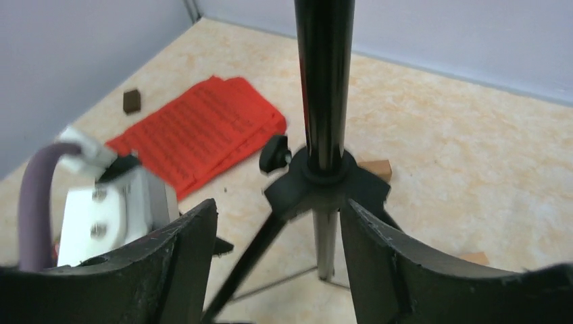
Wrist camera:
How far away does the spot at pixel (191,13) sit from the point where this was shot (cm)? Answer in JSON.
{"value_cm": 80.4}
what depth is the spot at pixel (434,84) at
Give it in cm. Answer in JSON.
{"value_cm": 54.6}
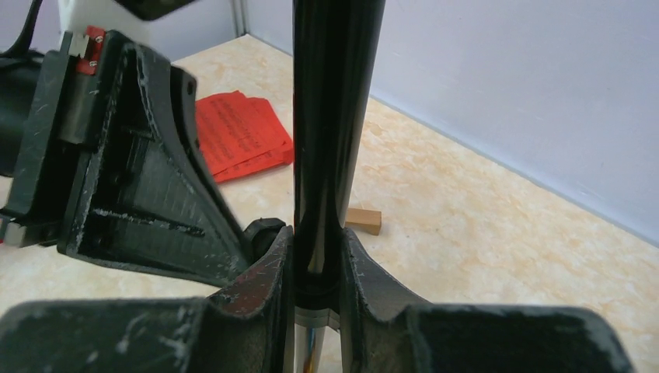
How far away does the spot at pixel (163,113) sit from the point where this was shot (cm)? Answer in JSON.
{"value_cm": 15.0}
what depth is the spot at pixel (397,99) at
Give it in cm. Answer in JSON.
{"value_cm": 69.4}
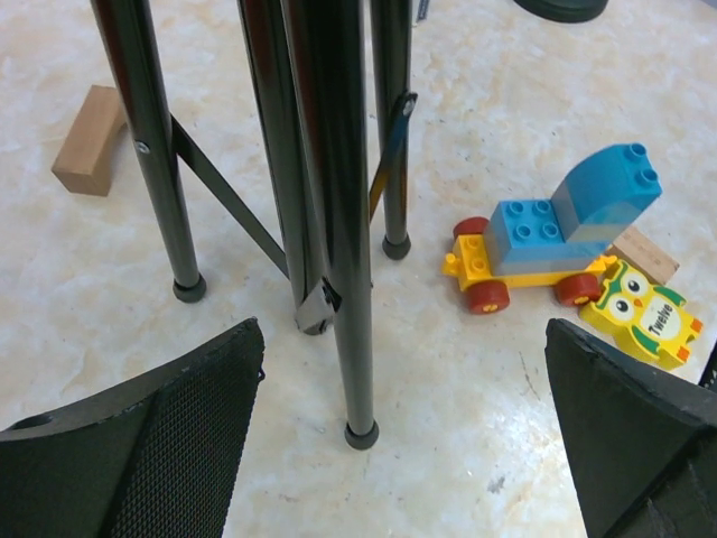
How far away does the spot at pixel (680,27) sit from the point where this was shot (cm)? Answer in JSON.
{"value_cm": 46.3}
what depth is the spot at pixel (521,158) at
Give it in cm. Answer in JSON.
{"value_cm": 37.6}
